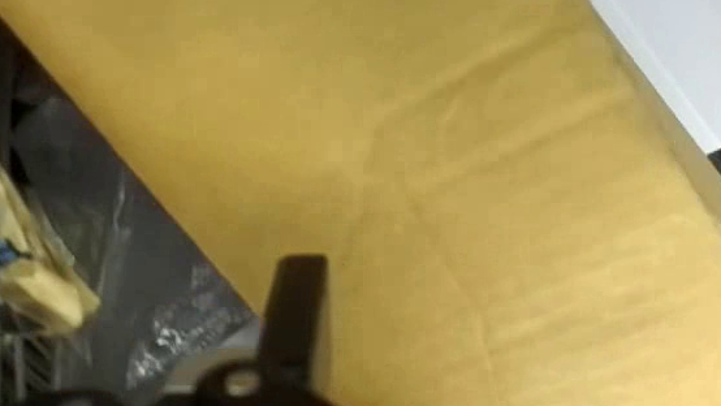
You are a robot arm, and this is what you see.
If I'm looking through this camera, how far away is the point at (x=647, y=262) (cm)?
approx. 20.6 cm

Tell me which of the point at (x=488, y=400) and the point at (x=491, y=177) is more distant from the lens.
the point at (x=488, y=400)

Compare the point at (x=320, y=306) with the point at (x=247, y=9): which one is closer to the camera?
the point at (x=320, y=306)

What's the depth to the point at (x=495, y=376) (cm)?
approx. 23.3 cm

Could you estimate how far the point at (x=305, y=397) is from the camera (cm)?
approx. 11.3 cm

